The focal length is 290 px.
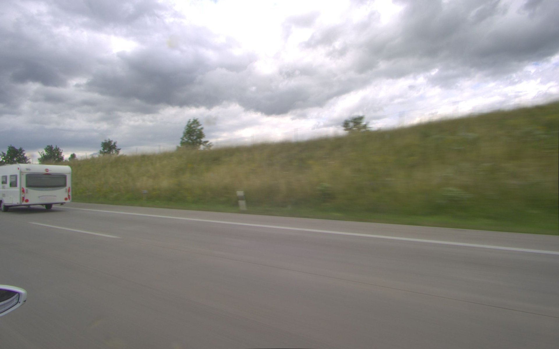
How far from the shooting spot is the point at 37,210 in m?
15.4

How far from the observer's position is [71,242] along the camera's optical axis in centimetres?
730

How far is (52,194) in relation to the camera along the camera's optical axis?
1447 centimetres

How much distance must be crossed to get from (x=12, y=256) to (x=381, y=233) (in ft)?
29.1

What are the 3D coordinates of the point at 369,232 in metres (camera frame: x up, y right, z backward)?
(-1.55, 2.73, -8.71)

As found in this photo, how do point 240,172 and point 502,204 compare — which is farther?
point 240,172

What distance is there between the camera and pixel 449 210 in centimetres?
1249

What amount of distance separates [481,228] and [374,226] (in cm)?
328

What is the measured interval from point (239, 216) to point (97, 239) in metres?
6.03

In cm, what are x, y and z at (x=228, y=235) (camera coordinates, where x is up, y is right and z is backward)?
(-155, -148, -825)

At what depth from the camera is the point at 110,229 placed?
9168 mm

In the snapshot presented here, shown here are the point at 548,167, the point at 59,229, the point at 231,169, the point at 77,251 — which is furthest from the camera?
the point at 231,169

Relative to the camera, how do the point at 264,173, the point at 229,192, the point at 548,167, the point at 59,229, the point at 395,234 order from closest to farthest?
the point at 395,234
the point at 59,229
the point at 548,167
the point at 229,192
the point at 264,173

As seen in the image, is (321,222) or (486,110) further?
(486,110)

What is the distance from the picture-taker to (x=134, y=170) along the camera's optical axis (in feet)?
108

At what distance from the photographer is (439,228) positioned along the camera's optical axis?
9.48 meters

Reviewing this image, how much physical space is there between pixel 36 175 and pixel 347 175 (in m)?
16.3

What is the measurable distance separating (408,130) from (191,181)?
17.9 meters

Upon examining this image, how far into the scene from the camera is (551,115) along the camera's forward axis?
58.9ft

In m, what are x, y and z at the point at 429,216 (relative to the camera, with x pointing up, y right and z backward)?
(-1.58, 6.64, -12.65)

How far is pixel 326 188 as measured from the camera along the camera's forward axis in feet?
53.5

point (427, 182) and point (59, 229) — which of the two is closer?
point (59, 229)

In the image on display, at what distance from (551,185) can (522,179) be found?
1.43 m
